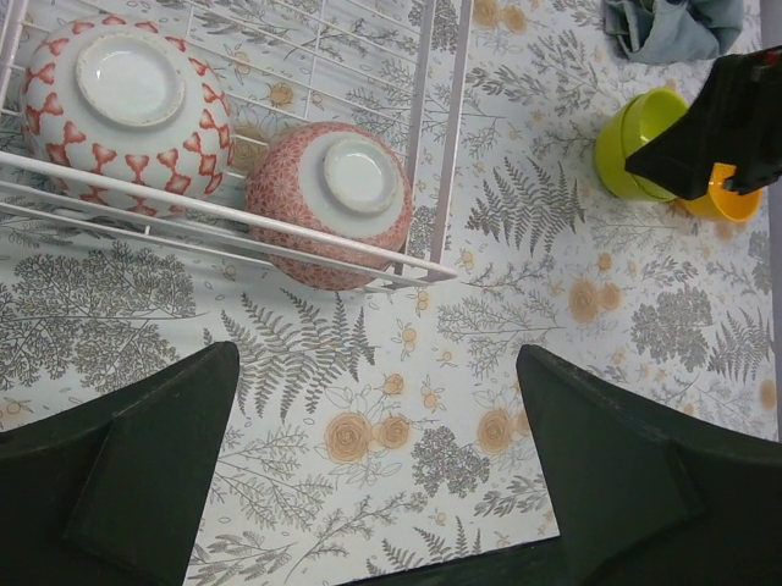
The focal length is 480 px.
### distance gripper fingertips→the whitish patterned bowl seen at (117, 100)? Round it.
19 centimetres

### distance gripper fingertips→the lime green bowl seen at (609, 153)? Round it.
44 centimetres

